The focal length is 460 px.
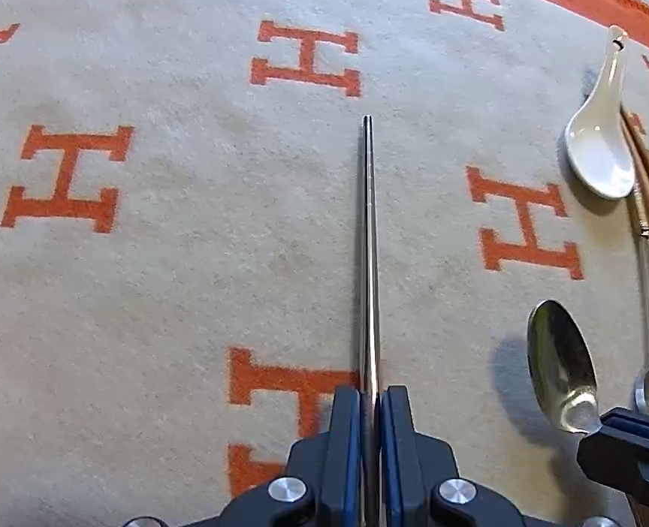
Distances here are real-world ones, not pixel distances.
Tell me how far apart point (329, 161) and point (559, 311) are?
94 millimetres

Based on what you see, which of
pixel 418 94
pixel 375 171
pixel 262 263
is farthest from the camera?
pixel 418 94

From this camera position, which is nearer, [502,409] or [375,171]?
[502,409]

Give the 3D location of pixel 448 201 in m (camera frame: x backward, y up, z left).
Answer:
(-0.166, 0.023, -0.045)

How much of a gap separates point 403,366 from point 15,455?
124 millimetres

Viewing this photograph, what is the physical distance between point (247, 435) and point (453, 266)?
87 mm

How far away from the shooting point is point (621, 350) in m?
0.153

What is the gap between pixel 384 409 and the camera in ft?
0.349

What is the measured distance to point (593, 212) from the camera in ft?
0.585

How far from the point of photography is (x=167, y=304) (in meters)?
0.134

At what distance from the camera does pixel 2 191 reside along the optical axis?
0.139m

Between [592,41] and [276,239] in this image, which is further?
[592,41]

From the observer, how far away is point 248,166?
158 mm

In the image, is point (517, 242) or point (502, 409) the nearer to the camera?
point (502, 409)

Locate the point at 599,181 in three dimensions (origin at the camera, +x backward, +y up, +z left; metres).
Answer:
(-0.175, 0.038, -0.119)

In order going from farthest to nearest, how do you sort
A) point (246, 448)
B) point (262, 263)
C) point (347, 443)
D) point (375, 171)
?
point (375, 171) → point (262, 263) → point (246, 448) → point (347, 443)

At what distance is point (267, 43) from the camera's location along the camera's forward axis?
0.186 meters

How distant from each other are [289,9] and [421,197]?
0.117 metres

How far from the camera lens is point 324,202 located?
0.157 m

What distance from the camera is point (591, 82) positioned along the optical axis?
22.2 cm

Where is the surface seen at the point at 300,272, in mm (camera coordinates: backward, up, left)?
(-145, -3, 7)

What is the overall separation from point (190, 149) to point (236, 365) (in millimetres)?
78

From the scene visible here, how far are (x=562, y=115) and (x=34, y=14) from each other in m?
0.274
